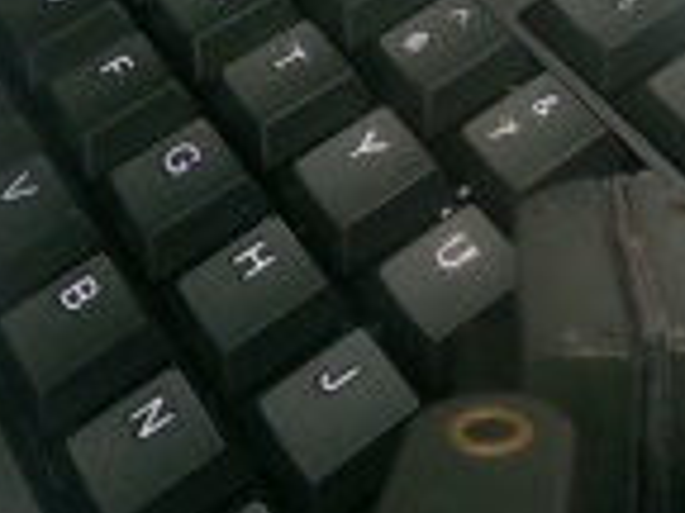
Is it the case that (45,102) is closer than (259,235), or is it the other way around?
(259,235)

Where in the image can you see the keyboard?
[149,116]

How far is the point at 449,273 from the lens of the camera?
0.117m

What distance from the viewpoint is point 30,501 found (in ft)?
0.386

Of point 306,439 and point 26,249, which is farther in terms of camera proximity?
point 26,249

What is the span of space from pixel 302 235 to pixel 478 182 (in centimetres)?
2.3

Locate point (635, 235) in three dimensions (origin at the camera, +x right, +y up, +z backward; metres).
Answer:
(0.027, 0.002, -0.091)

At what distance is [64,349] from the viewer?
12.5 centimetres

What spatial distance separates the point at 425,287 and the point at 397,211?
11 mm

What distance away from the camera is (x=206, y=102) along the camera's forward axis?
0.472 feet

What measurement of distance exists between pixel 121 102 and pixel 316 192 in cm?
3.2

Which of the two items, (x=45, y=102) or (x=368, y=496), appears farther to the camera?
(x=45, y=102)

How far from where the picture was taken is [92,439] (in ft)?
0.387

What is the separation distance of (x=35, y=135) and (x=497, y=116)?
0.204ft

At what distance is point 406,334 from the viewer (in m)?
0.118

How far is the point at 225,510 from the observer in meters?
0.113

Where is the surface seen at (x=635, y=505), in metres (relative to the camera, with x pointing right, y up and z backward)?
(0.022, -0.019, -0.077)

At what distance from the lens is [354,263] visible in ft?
0.406
